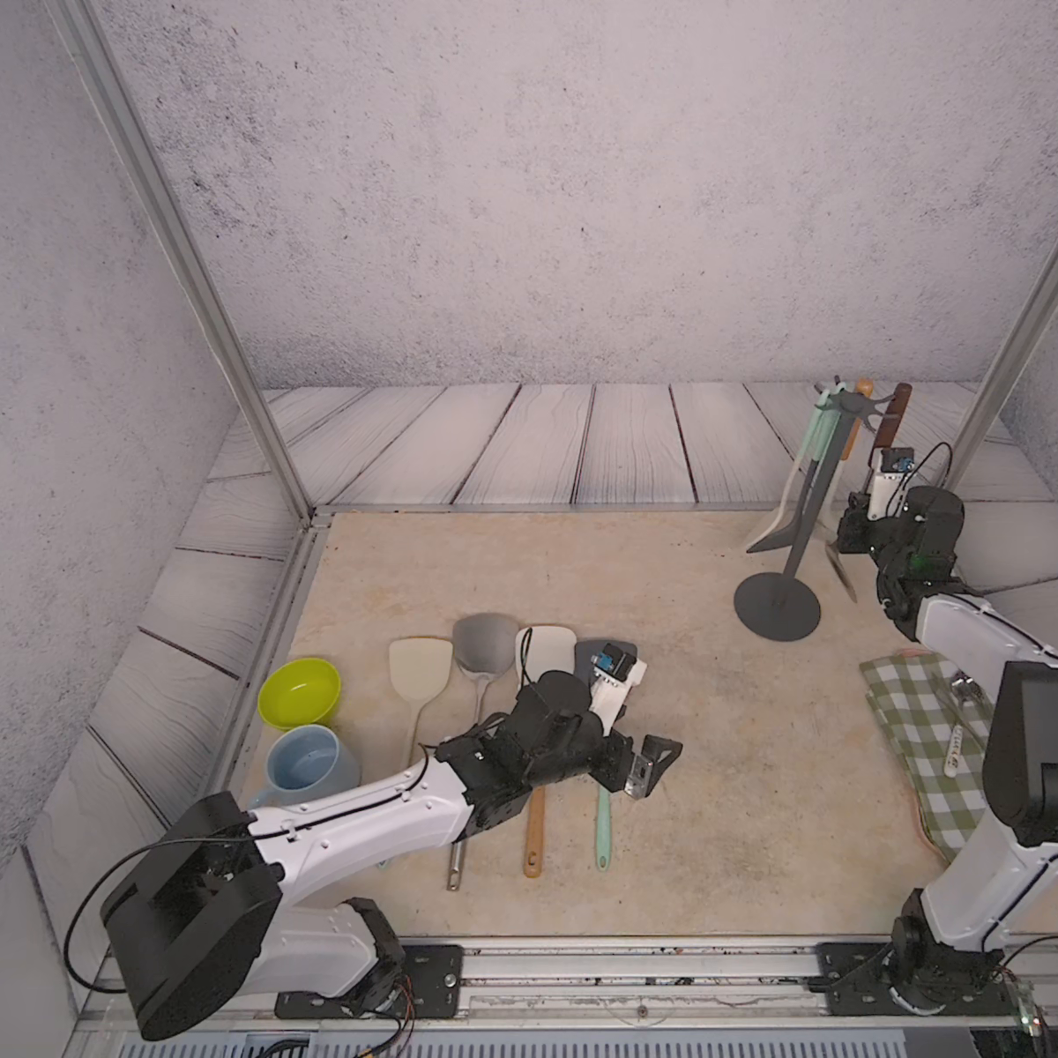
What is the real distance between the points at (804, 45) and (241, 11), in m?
0.617
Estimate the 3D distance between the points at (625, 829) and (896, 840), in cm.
34.5
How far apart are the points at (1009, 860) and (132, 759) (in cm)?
92.4
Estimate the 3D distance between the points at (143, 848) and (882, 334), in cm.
107.8
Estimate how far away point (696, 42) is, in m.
0.746
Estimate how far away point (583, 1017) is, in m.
0.731
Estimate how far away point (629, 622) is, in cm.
107.3
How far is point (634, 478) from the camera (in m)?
1.230
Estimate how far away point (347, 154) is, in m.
0.827
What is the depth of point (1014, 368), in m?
1.019
